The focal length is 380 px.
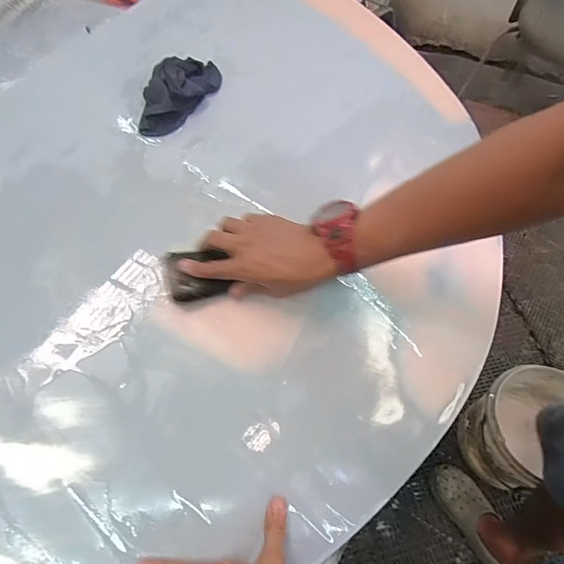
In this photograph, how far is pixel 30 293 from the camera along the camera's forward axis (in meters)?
0.456

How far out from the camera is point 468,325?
0.579 m

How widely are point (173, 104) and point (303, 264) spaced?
34.8 centimetres

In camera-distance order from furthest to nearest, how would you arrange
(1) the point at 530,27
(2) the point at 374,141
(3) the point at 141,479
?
(1) the point at 530,27
(2) the point at 374,141
(3) the point at 141,479

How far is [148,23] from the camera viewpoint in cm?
68.6

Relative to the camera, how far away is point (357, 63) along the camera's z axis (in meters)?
0.742

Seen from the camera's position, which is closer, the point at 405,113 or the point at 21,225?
the point at 21,225

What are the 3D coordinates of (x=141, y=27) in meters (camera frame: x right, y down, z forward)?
(-0.248, -0.451, 0.677)

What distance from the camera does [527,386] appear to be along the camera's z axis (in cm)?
109.3

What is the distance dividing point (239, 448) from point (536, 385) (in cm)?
98.9

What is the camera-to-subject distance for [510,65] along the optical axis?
7.480ft

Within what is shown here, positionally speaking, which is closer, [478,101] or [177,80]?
[177,80]

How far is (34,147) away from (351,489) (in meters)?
0.623

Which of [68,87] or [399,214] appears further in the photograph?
[68,87]

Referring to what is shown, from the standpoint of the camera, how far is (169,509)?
0.409 m

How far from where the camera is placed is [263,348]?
0.484 m

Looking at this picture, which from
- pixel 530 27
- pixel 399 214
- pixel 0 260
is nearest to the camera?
pixel 399 214

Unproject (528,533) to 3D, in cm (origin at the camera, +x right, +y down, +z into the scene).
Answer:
(64.7, 66.0, 100.4)

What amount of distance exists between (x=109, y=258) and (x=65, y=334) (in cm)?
10.4

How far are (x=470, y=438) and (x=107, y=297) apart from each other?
3.548 ft

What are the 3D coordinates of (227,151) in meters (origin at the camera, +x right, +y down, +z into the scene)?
(-0.083, -0.200, 0.585)

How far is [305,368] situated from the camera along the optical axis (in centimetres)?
48.7

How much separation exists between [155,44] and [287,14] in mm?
306
